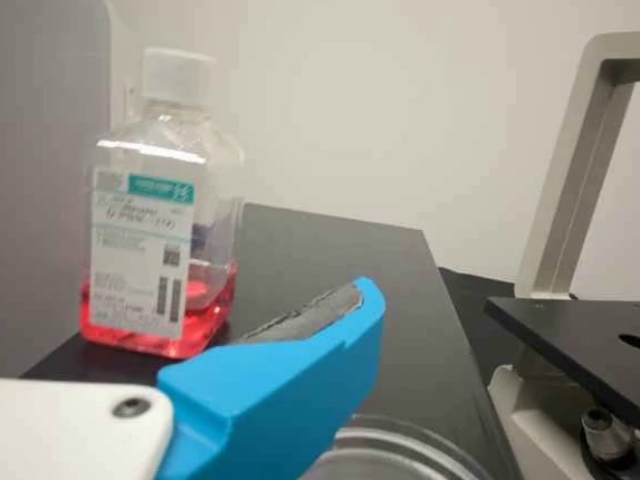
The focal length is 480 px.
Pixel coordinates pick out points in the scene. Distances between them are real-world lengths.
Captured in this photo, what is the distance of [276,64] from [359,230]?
1.906 feet

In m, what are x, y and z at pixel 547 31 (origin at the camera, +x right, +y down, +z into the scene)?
(0.476, -0.436, 1.027)

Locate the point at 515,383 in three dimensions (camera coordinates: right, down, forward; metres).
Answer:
(0.163, 0.119, 0.415)

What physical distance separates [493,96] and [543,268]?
28.66 inches

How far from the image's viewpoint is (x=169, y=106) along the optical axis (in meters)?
0.268

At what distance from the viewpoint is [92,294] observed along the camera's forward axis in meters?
0.284

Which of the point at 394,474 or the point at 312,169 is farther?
the point at 312,169

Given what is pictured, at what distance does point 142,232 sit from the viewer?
271mm

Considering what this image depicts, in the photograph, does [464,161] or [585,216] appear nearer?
[585,216]

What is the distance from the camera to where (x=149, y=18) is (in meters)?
1.084

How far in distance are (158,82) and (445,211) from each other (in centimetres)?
96.3

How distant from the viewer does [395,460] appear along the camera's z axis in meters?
0.215

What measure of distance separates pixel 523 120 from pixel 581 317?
0.809 metres

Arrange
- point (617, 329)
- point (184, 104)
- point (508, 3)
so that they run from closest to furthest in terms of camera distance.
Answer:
point (184, 104) < point (617, 329) < point (508, 3)

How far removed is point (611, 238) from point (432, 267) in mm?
758

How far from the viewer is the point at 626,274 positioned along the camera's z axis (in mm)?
1111

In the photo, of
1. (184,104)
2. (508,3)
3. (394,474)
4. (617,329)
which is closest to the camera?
(394,474)

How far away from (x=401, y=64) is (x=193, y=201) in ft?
2.994

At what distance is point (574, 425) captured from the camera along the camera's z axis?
0.396 m

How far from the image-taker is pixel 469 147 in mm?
1105

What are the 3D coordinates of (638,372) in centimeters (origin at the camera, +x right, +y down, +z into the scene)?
(19.5, 8.1, 30.8)

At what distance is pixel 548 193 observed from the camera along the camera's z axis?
44.4cm

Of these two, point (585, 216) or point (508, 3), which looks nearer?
point (585, 216)
